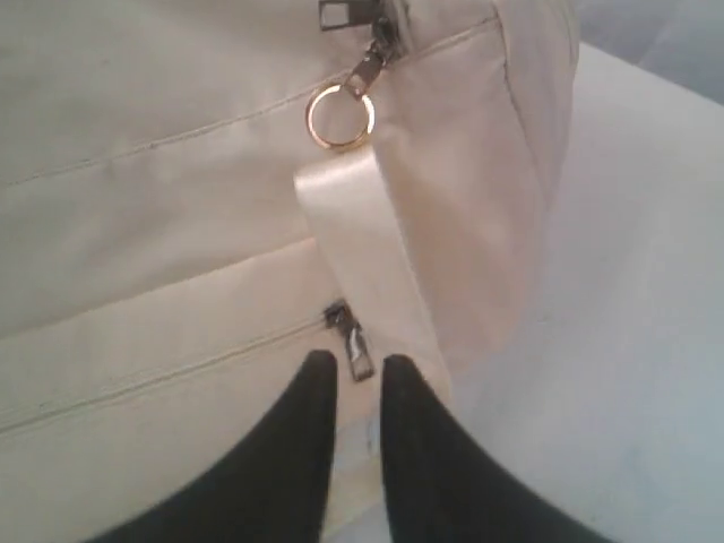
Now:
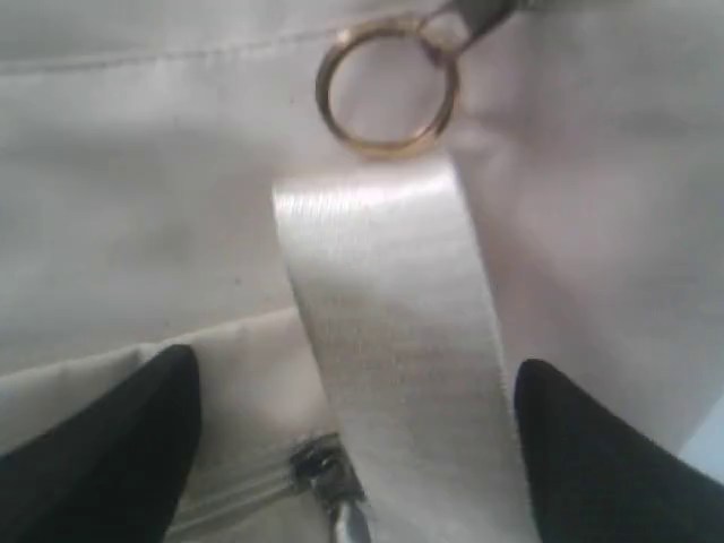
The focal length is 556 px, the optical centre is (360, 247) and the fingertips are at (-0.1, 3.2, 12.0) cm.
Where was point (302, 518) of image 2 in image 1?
[332, 340]
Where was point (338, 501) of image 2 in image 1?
[349, 330]
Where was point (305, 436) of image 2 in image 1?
[328, 301]
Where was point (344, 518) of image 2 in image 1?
[353, 337]
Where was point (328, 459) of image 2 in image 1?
[341, 312]
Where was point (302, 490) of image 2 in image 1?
[331, 326]
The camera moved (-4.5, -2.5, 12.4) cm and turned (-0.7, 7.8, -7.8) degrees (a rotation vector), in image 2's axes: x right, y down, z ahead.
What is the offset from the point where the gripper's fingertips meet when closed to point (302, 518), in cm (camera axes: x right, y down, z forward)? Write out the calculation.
In image 1: (332, 340)
Lens distortion: small
Without the rotation = (332, 340) rotated by (0.7, -7.8, 7.8) degrees = (243, 325)
Shift in y = 325 − 518 = -193 px
Pixels from centre = 325 − 247 = 78 px
Depth = (focal length × move down − pixels from centre × move ahead) ÷ shift = (556 × (-2.5) − 78 × 12.4) ÷ (-193) = (-1390 − 967.2) ÷ (-193) = -2357.2 ÷ (-193) = 12.2 cm
Right of the camera = (x − centre x) × depth ÷ focal length = (302 − 360) × 12.2 ÷ 556 = -1.3 cm
Down from the camera = (y − centre y) × depth ÷ focal length = (518 − 247) × 12.2 ÷ 556 = 5.9 cm
From the fingertips = (right, down, depth) − fingertips = (-1.3, 5.9, 12.2) − (-0.1, 3.2, 12.0) = (-1.2, 2.7, 0.2) cm
If I closed now, would that point be between the fingertips? no
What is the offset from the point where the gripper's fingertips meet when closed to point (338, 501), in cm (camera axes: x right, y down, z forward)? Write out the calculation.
In image 1: (349, 330)
Lens distortion: small
Without the rotation = (349, 330) rotated by (0.7, -7.8, 7.8) degrees = (262, 317)
Shift in y = 317 − 501 = -184 px
Pixels from centre = 317 − 247 = 70 px
Depth = (focal length × move down − pixels from centre × move ahead) ÷ shift = (556 × (-2.5) − 70 × 12.4) ÷ (-184) = (-1390 − 868) ÷ (-184) = -2258 ÷ (-184) = 12.3 cm
Right of the camera = (x − centre x) × depth ÷ focal length = (338 − 360) × 12.3 ÷ 556 = -0.5 cm
Down from the camera = (y − centre y) × depth ÷ focal length = (501 − 247) × 12.3 ÷ 556 = 5.6 cm
From the fingertips = (right, down, depth) − fingertips = (-0.5, 5.6, 12.3) − (-0.1, 3.2, 12.0) = (-0.4, 2.4, 0.3) cm
If I closed now, would that point be between the fingertips? no
